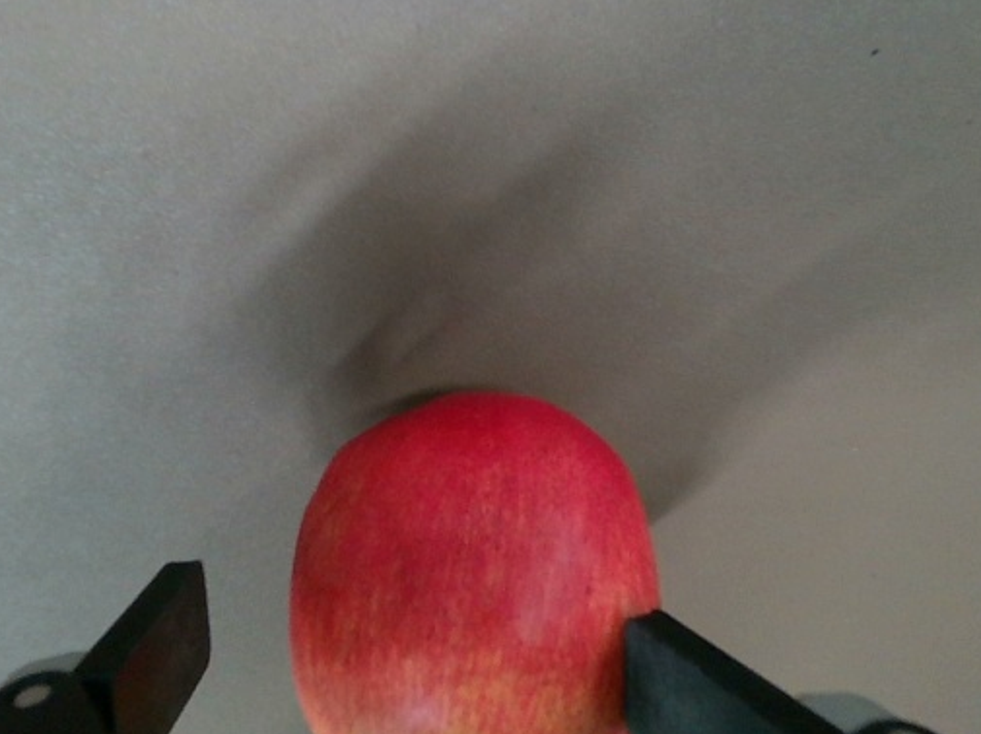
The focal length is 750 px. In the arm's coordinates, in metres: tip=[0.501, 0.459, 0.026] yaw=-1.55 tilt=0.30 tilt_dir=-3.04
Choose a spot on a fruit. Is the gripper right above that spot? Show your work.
Fruit: at (476, 562)
Where the gripper would land: (431, 495)
Gap right in the picture: about 0.010 m
Gap up in the picture: about 0.027 m (measured parallel to the ground, though from here the point appears below the landing spot)
Picture right, in the arm's axes = (cos(yaw), sin(yaw)) = (cos(-1.55), sin(-1.55)) = (0.021, -1.000)
Picture up, in the arm's axes = (-sin(yaw), cos(yaw)) = (1.000, 0.021)
Move = gap right * picture right + gap up * picture up = 0.010 * (0.021, -1.000) + 0.027 * (1.000, 0.021) = (0.027, -0.009) m
Goal = tip + move = (0.501, 0.459) + (0.027, -0.009) = (0.528, 0.450) m
Distance to move = sqrt(0.027^2 + (-0.009)^2) = 0.028 m
Lined up (within 0.02 m)? 0.028 >= 0.02, so no
